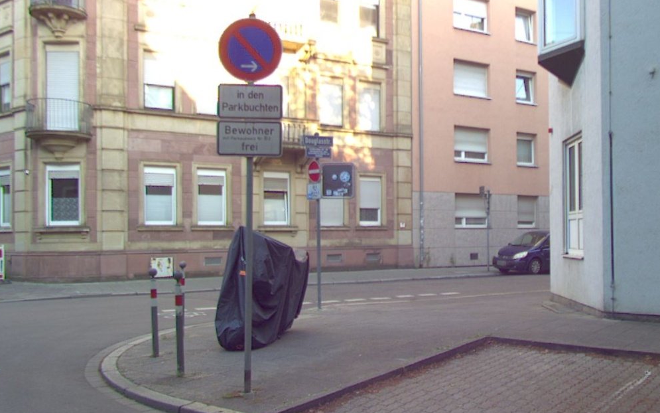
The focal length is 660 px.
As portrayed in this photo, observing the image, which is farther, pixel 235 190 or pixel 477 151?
pixel 477 151

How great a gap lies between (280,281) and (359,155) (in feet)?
53.8

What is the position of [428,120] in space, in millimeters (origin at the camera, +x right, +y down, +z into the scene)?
(4005, -3368, 26446)

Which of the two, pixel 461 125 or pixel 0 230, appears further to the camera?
pixel 461 125

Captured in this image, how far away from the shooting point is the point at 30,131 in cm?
2061

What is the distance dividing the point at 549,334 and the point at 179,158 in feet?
51.7

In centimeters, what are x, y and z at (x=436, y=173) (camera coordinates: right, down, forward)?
(438, -128, 2648)

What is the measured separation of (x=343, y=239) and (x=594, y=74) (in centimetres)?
1508

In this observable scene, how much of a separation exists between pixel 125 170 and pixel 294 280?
42.8 ft

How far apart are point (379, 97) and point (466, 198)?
18.6ft

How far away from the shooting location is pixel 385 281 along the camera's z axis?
72.9ft

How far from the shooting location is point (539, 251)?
2407 cm

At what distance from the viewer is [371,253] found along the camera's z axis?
81.8 feet

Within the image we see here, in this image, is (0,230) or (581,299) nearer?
(581,299)

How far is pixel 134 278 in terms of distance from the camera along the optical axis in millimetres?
20838

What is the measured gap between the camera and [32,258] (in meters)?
20.4

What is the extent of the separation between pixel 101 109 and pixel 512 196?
16922mm

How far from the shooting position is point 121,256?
20.7m

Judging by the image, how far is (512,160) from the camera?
93.4ft

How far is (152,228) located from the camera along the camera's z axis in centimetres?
2125

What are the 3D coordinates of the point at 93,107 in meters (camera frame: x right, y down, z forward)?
(-7.01, -2.87, 20.54)

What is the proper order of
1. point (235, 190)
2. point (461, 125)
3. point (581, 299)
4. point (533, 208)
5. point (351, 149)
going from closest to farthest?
point (581, 299)
point (235, 190)
point (351, 149)
point (461, 125)
point (533, 208)

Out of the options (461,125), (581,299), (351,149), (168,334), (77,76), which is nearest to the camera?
(168,334)
